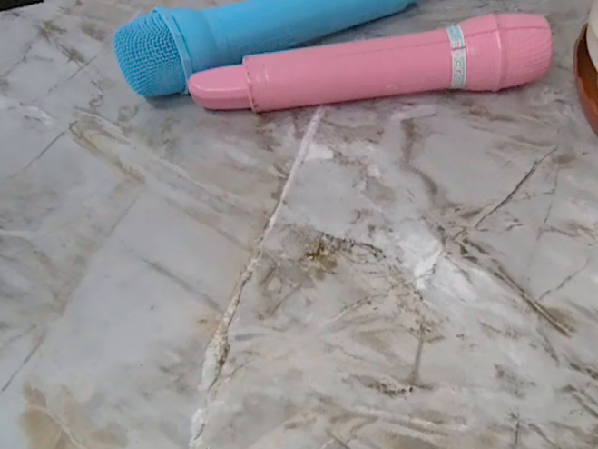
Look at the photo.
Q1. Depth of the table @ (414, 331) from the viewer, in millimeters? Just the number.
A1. 292

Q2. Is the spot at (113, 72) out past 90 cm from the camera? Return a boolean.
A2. false

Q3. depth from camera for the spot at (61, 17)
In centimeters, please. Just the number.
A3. 52.9

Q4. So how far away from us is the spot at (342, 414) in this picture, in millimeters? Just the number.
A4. 268

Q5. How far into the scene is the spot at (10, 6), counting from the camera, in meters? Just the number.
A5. 0.596

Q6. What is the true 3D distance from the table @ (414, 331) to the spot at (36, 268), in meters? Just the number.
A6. 0.199

